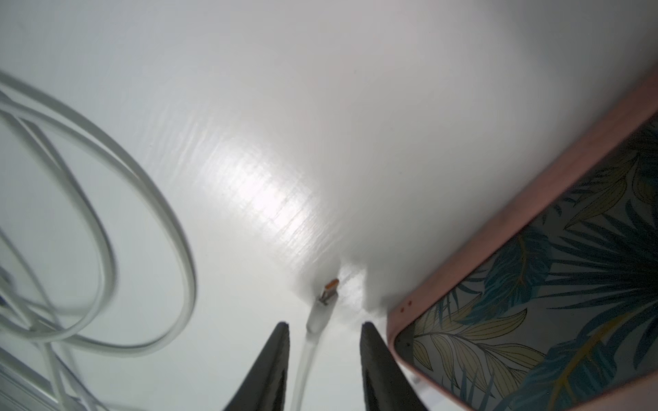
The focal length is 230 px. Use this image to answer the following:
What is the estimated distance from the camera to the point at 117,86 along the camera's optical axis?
87 mm

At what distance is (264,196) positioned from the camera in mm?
93

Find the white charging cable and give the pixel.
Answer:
[315, 320]

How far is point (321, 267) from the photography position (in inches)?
3.91

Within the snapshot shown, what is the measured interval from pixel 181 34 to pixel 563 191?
0.414 ft

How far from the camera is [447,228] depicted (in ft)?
0.276

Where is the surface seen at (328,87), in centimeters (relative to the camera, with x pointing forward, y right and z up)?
(7.5, 0.2, 3.5)

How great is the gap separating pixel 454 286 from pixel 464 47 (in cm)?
7.1

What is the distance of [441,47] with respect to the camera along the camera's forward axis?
0.219 feet

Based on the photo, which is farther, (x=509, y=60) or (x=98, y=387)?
(x=98, y=387)

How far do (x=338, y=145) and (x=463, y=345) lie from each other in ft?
0.278

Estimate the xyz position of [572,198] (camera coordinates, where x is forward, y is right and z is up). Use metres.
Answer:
(0.065, 0.071, 0.001)

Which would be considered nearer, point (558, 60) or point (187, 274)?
point (558, 60)

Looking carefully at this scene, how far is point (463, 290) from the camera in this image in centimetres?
8.1

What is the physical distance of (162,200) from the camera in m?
0.102

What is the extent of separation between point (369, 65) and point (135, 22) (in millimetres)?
80

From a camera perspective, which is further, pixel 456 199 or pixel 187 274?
pixel 187 274

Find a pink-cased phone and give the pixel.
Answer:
(534,285)

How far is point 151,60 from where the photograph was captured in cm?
8.2
